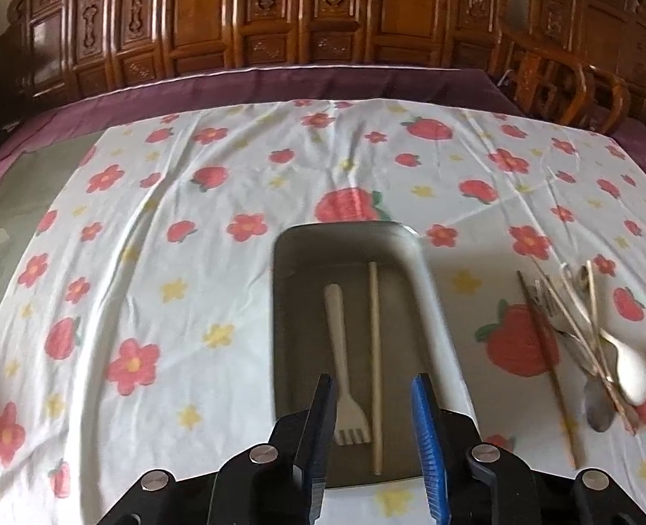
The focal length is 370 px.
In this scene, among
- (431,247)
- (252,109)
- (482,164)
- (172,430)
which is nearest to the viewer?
(172,430)

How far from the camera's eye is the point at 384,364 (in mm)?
279

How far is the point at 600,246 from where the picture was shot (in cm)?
36.8

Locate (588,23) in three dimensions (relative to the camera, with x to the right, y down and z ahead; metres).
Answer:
(0.957, -0.972, 0.896)

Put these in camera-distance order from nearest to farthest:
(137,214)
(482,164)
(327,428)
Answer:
1. (327,428)
2. (137,214)
3. (482,164)

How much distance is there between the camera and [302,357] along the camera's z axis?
28.4 centimetres

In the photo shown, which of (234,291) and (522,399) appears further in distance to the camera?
(234,291)

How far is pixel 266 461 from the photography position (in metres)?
0.07

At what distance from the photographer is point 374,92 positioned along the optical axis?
90.8cm

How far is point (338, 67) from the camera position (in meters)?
1.04

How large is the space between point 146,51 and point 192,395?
4.240 feet

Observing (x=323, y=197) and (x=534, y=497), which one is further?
(x=323, y=197)

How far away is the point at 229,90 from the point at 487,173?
2.578 feet

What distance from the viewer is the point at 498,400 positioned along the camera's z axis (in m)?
0.25

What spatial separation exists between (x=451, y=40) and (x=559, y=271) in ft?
3.45

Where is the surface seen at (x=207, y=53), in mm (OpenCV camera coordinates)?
(-424, -726, 1077)

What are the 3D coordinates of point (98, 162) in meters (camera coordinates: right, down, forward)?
(-0.384, -0.175, 0.517)

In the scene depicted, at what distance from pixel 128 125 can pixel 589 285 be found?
2.568 ft

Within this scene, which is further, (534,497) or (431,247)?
(431,247)

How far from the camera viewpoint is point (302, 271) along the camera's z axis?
340 mm

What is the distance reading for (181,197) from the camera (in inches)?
16.96

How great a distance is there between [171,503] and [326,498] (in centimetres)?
18.8

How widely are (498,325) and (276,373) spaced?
0.20 metres
